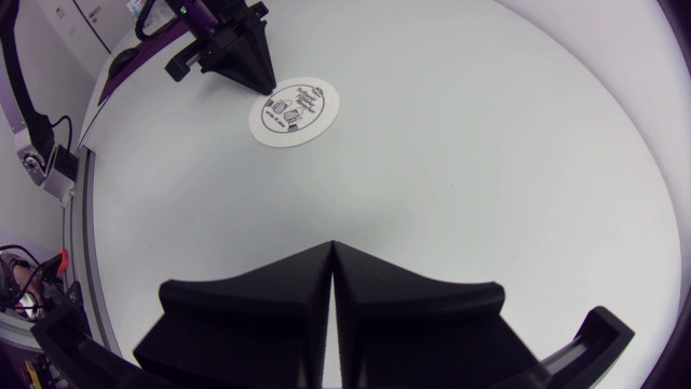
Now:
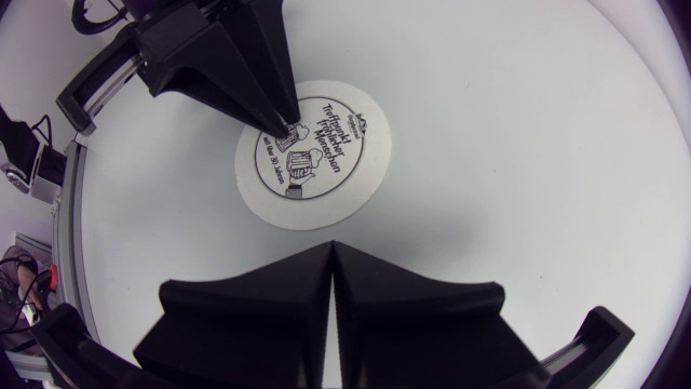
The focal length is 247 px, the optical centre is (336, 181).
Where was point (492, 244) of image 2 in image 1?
[411, 168]
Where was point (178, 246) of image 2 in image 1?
[204, 200]
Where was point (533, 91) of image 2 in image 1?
[440, 84]
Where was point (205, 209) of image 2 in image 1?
[227, 171]
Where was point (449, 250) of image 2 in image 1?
[384, 172]
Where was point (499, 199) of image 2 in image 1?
[413, 144]
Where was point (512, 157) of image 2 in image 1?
[421, 122]
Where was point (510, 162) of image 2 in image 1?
[419, 124]
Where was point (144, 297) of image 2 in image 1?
[167, 248]
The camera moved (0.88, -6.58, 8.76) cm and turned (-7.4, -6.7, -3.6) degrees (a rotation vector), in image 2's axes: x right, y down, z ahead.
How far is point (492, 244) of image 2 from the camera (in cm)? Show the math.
Match in image 1: (411, 168)
Lens distortion: too large to triangulate
Depth ≈ 10.7 cm
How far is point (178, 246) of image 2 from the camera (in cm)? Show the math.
Match in image 1: (204, 200)
Lens distortion: too large to triangulate
Depth ≈ 14.7 cm
